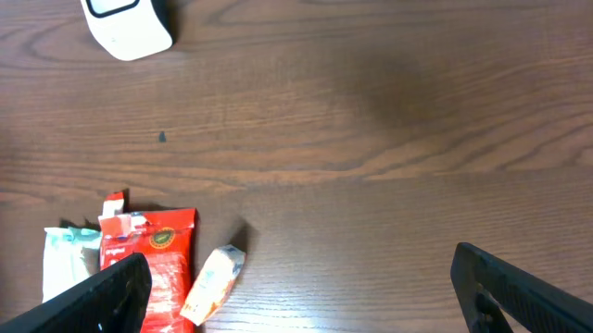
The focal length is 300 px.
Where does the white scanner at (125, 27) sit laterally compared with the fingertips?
Left 21.5 cm.

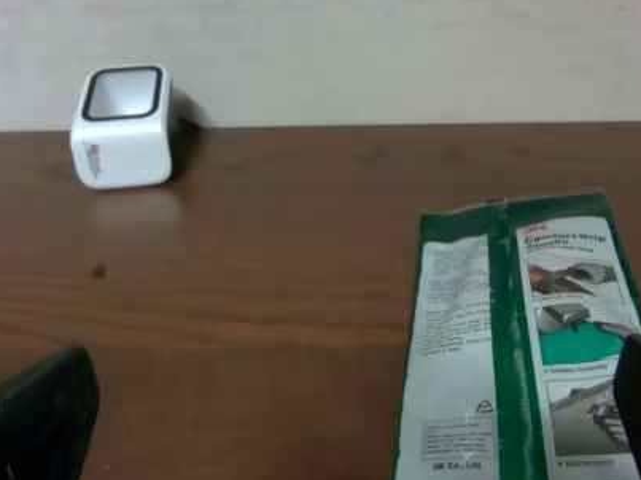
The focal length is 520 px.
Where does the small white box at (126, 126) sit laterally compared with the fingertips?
Left 20.8 cm.

